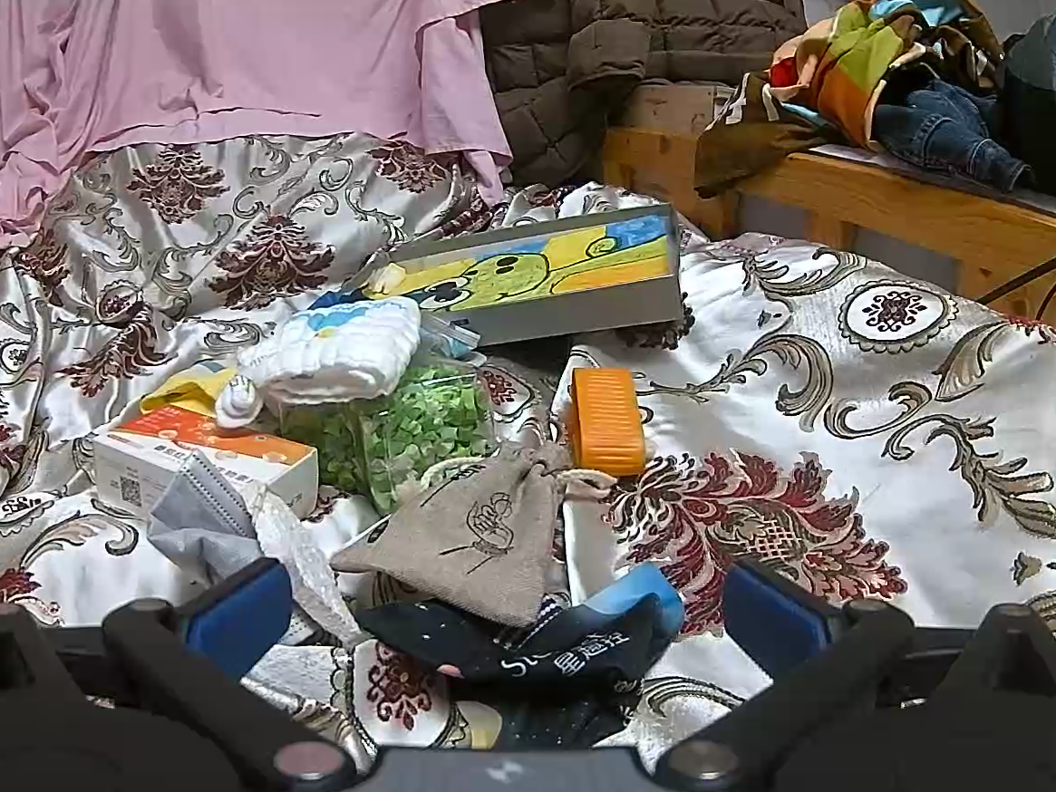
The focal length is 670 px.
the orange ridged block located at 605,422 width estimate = 4.3 centimetres
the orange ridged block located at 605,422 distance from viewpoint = 41.6 centimetres
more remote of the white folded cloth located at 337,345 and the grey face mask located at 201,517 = the white folded cloth
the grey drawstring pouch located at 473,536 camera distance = 31.4 centimetres
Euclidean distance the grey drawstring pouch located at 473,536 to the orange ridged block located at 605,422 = 13.7 centimetres
